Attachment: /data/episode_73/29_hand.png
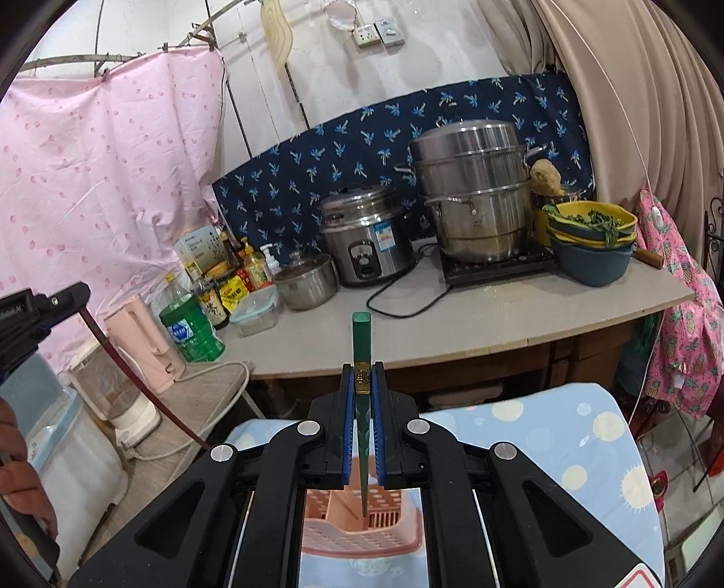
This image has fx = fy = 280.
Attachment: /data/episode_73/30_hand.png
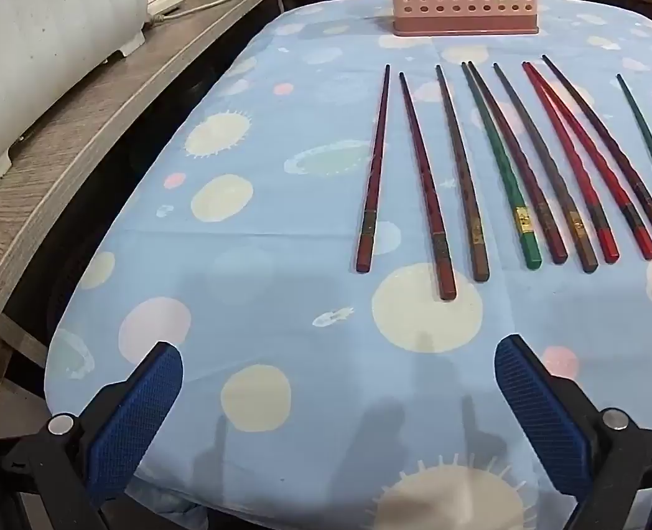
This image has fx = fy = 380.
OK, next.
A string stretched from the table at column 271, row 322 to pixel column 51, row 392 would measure 15.9 centimetres.
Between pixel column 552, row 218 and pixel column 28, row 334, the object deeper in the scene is pixel column 28, row 334.
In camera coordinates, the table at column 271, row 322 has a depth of 19.6 centimetres.
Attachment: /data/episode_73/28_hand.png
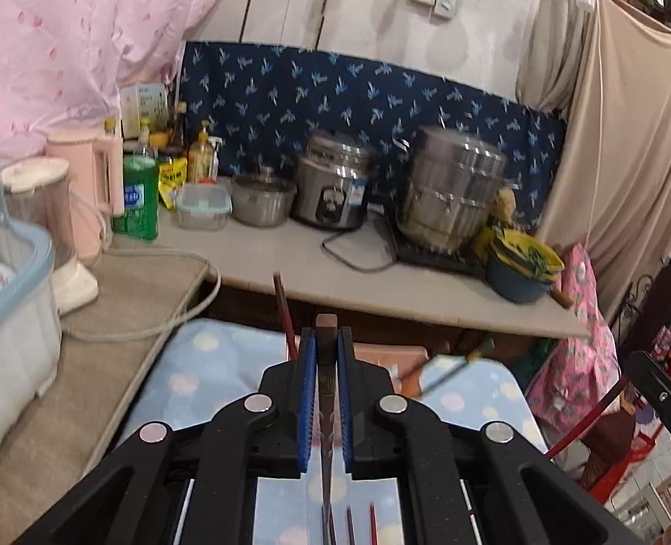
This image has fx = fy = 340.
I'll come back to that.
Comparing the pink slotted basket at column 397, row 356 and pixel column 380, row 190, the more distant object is pixel column 380, row 190.
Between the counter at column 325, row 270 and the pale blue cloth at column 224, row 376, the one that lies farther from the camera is the counter.
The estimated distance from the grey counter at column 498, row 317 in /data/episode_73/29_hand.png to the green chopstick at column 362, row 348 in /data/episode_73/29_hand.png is 47.4 centimetres.
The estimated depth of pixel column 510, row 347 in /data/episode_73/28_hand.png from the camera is 95.9 centimetres.
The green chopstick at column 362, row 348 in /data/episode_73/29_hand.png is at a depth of 10.4 centimetres.
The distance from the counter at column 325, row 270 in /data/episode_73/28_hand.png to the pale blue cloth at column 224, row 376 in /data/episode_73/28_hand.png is 37.4 centimetres.
